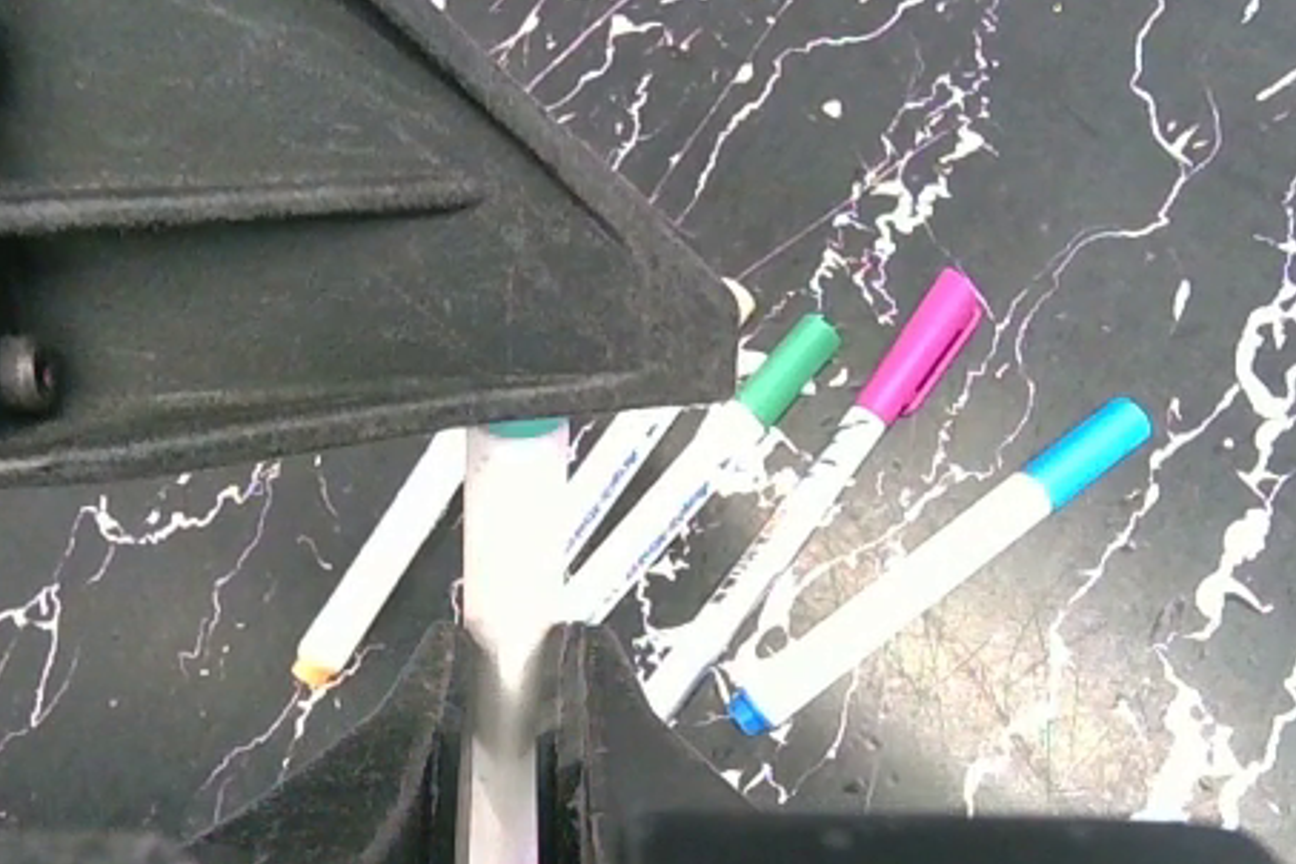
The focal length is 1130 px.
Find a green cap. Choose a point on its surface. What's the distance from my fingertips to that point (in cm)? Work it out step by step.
Where the fingertips would meet: pixel (521, 644), depth ≈ 14.9 cm
Green cap: pixel (813, 341), depth ≈ 28.6 cm
Forward = object depth - fingertip depth = 28.6 - 14.9 = 13.7 cm
Right of the fingertips ≈ 6.7 cm
Down from the fingertips ≈ -6.1 cm
Distance = √(forward² + right² + down²) = √(13.7² + 6.7² + (-6.1)²) = 16.4 cm
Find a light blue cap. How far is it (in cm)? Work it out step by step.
Position in the image: (1117, 427)
Opposite edges: (1045, 485), (1142, 410)
Span in the image = √((1142 - 1045)² + (485 - 410)²) = 123 px
True span ≈ 2.9 cm
Distance from the camera = focal length · true span / span in the image = 1130 · 2.9 / 123 = 26.6 cm
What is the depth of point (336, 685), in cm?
30.8
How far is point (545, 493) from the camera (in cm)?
13.7
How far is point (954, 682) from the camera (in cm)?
27.5
